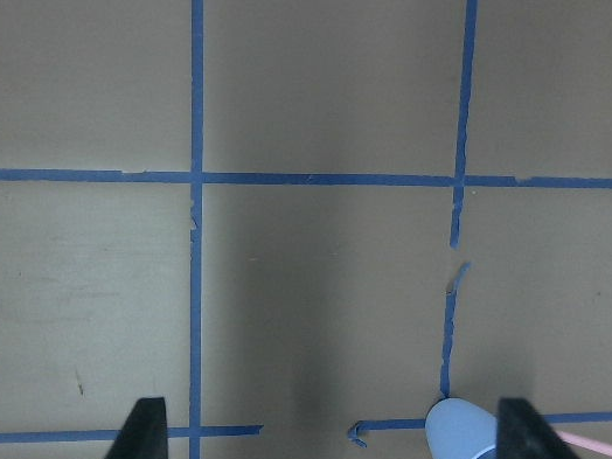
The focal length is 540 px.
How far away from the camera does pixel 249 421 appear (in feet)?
1.701

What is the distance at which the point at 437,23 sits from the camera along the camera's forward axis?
0.482 metres

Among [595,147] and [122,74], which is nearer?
[122,74]

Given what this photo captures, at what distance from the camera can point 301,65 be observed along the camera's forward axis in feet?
1.547

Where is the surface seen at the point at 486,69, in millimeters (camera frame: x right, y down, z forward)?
(165, -146, 495)

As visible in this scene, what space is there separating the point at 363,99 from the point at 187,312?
0.251 metres

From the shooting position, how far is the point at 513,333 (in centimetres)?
54.1

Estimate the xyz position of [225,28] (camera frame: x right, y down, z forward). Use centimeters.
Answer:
(-6.9, -17.3, 45.8)

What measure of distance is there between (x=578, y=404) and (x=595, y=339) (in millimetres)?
70

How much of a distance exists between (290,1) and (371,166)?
0.528 ft

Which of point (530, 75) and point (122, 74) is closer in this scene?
point (122, 74)

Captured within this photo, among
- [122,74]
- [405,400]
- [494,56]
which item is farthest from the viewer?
[405,400]

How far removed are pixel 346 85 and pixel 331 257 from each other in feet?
0.513

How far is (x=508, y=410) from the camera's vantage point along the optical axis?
142 mm

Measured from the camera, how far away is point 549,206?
52.5 centimetres

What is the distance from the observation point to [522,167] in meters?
0.515

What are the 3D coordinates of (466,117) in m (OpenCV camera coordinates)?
(0.148, -0.103, 0.500)

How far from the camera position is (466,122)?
50.0 centimetres

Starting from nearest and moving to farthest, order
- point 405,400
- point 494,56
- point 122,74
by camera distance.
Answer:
1. point 122,74
2. point 494,56
3. point 405,400

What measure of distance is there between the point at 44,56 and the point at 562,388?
0.578m

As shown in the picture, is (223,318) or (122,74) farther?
(223,318)

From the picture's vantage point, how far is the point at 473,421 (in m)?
0.485

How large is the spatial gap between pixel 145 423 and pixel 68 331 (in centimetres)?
39.5
